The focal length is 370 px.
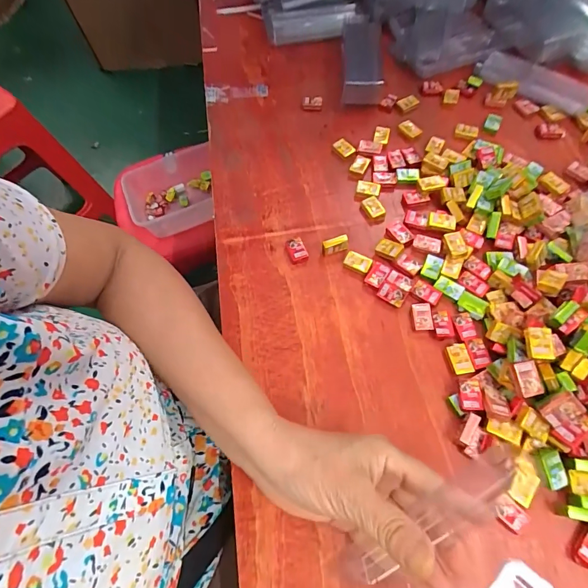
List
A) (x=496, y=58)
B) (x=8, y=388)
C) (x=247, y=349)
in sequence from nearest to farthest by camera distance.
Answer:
1. (x=8, y=388)
2. (x=247, y=349)
3. (x=496, y=58)

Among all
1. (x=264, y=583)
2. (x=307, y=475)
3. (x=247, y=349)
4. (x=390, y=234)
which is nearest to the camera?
(x=307, y=475)

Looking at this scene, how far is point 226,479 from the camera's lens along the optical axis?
338mm

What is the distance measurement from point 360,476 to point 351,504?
0.058 ft

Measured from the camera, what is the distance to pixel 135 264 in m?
0.294

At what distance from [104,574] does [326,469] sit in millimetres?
133

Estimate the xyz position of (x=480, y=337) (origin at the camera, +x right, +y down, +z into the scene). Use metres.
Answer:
(0.165, 0.038, 0.328)

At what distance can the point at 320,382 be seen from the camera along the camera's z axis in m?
0.324

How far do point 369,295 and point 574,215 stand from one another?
221mm

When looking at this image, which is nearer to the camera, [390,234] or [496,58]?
[390,234]

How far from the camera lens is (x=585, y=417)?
270 millimetres

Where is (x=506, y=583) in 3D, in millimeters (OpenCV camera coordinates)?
(146, 199, 254)

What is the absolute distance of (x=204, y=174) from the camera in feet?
2.571

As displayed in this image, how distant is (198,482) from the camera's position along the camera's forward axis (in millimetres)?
321

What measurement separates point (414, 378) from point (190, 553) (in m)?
0.235

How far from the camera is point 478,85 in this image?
46.1cm

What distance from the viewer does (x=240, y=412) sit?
0.246 m

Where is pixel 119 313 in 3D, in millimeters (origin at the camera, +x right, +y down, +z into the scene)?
(-134, 15, 284)

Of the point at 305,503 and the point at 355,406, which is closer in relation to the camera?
the point at 305,503

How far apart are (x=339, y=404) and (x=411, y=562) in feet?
0.443

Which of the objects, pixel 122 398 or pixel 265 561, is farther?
pixel 265 561

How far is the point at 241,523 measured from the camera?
0.279 metres

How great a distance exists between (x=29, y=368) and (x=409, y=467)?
0.224 metres
